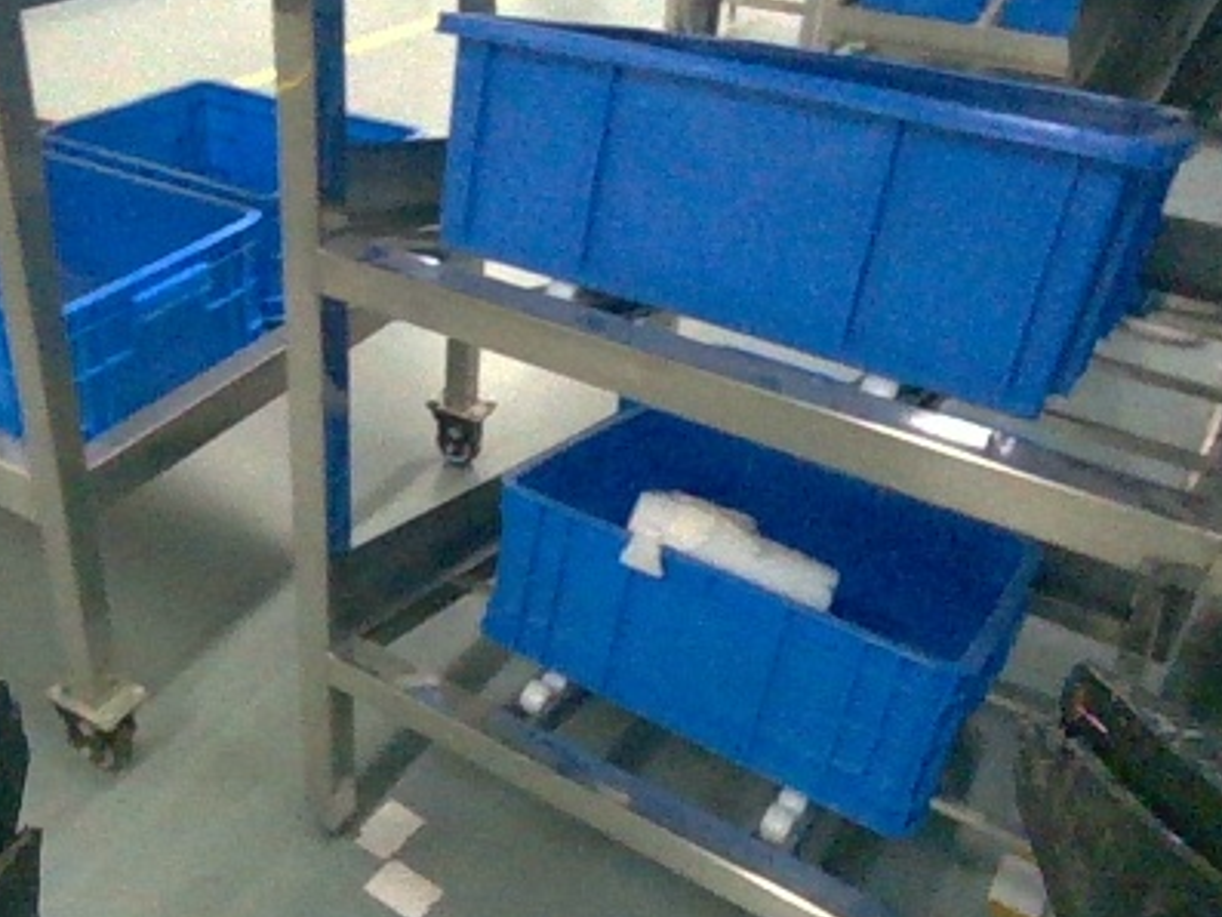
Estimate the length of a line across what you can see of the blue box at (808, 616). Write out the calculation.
Real span ≈ 43.8 cm
Edge pixels: (514, 472), (981, 701)
Span in the image = √((981 - 514)² + (701 - 472)²) = 520 px
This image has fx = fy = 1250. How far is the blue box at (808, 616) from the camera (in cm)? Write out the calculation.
Distance = focal length × real span / span in the image = 1250 × 43.8 / 520 = 105.3 cm
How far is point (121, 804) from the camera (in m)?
1.348
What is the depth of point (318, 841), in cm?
130.8
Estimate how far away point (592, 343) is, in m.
0.839
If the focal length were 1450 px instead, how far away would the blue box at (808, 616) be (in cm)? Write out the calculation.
Distance = focal length × real span / span in the image = 1450 × 43.8 / 520 = 122.1 cm
